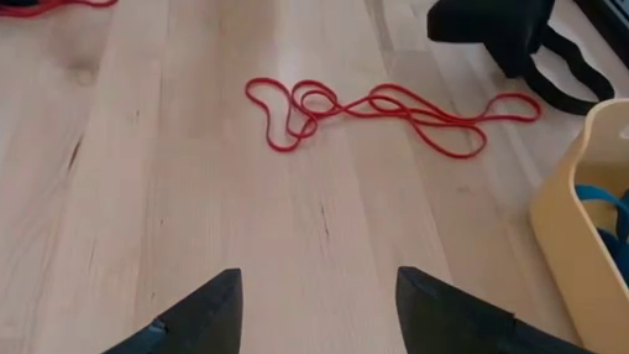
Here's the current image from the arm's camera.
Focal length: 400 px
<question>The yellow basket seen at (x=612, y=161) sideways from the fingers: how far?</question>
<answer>8.1 inches to the right</answer>
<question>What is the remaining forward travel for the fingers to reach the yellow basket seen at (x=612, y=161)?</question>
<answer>about 6.3 inches</answer>
